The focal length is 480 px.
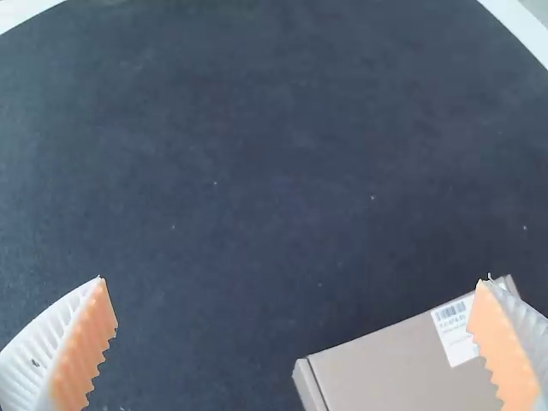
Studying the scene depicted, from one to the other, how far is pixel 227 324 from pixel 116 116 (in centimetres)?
27.1

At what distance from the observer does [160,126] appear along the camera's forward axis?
0.491m

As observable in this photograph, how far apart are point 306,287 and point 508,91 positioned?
1.260ft

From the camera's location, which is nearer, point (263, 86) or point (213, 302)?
point (213, 302)

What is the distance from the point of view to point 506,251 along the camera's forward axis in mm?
445

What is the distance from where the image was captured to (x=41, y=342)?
0.094 metres

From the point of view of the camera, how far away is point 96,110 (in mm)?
500

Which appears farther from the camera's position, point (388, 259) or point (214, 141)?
point (214, 141)

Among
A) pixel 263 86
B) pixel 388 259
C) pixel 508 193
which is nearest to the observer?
pixel 388 259

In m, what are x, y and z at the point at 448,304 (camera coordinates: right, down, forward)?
(0.111, 0.065, 0.321)

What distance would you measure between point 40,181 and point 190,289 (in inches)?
8.60

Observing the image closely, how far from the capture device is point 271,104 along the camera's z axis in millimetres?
512

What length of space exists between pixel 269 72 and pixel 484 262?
12.70 inches

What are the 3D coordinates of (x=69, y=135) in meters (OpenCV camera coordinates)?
(-0.259, -0.090, 0.481)

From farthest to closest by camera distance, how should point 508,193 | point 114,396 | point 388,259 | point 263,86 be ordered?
point 263,86, point 508,193, point 388,259, point 114,396

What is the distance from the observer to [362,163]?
0.483m

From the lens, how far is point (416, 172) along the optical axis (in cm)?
48.2

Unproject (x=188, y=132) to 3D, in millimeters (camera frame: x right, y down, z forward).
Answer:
(-114, -87, 490)

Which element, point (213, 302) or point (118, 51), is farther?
point (118, 51)

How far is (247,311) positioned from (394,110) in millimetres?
280

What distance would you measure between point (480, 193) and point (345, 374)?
0.278 m

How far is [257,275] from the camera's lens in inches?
16.55

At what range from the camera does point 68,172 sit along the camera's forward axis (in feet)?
1.504
